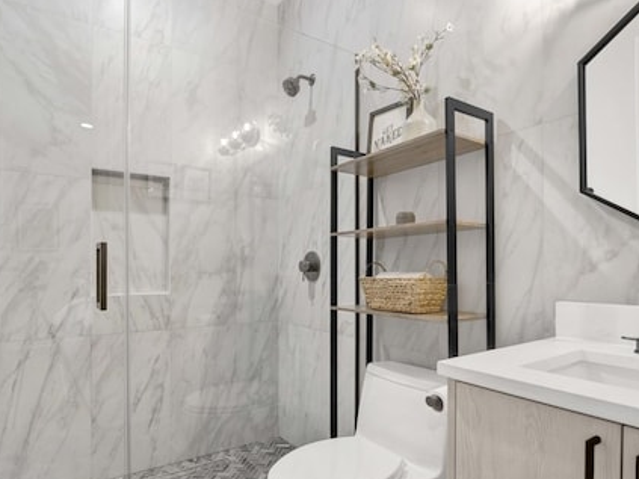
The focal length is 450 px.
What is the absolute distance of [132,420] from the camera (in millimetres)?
1787

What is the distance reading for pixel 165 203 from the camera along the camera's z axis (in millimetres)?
1867

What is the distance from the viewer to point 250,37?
84.3 inches

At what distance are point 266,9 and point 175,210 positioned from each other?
155cm

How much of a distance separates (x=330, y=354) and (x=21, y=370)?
1.32m

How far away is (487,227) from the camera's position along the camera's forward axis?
156 cm

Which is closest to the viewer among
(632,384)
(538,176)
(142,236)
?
(632,384)

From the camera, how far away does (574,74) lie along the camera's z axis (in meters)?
1.40

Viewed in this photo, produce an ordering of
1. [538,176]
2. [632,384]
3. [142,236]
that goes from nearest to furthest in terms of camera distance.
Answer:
1. [632,384]
2. [538,176]
3. [142,236]

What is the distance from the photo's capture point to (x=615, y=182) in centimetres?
128

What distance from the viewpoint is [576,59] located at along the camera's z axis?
1402 mm

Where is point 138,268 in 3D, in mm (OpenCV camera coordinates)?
(-739, 120, 1824)

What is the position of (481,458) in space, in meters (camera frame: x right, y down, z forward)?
(0.35, 0.47, 0.94)

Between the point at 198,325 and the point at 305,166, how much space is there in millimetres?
912

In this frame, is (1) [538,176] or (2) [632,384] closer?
(2) [632,384]

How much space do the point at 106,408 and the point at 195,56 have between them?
155 centimetres

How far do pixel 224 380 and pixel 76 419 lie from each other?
0.63 m

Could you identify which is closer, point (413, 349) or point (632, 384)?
point (632, 384)

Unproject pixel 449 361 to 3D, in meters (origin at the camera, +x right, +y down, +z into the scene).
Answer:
(0.31, 0.29, 1.04)

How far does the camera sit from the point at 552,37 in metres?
1.47

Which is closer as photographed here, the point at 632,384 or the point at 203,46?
the point at 632,384

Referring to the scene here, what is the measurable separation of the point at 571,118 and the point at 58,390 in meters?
2.19

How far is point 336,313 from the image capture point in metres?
2.12
